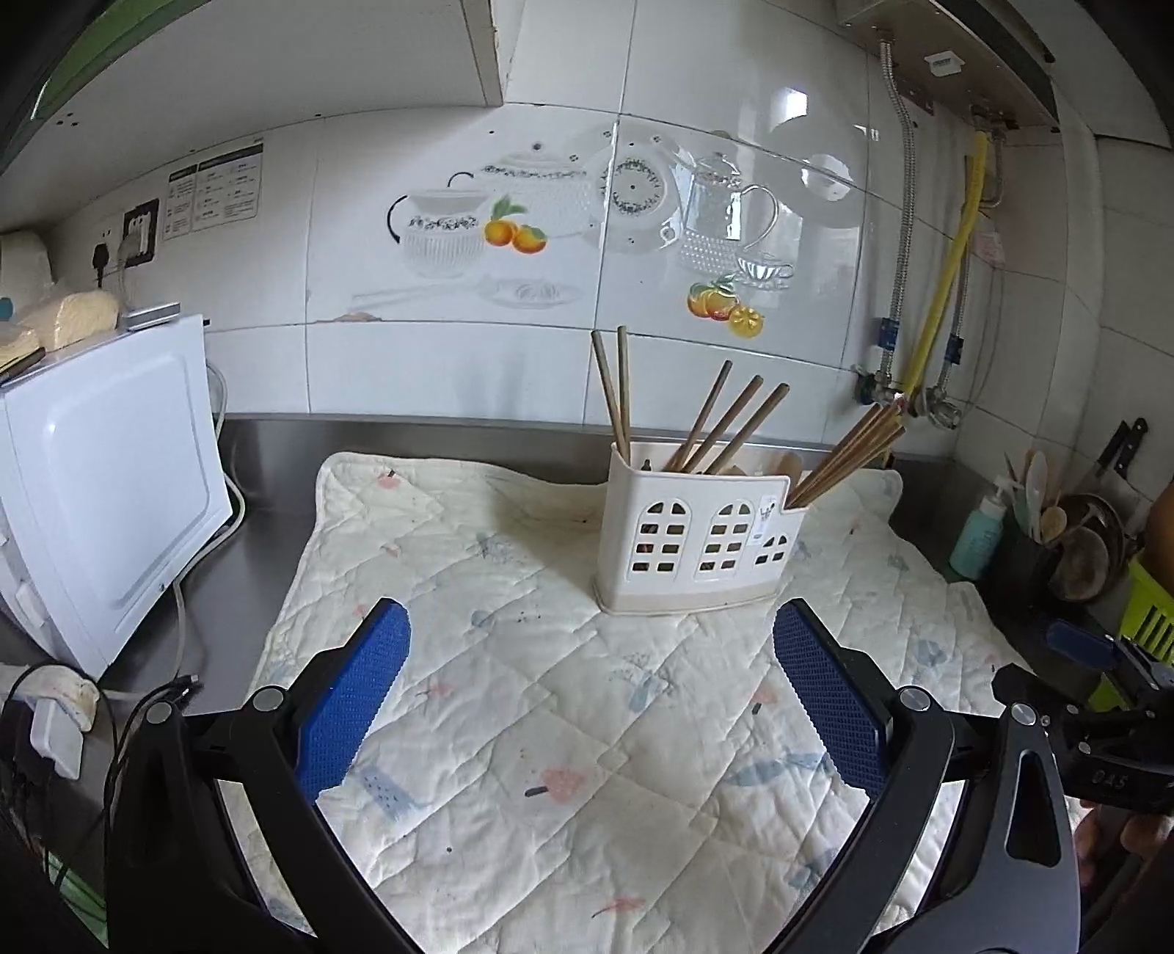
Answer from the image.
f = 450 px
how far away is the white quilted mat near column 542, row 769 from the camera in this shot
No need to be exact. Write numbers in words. twenty-four centimetres
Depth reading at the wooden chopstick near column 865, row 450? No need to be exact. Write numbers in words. thirty-five centimetres
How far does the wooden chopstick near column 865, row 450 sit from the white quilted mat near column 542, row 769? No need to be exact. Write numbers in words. thirty-six centimetres
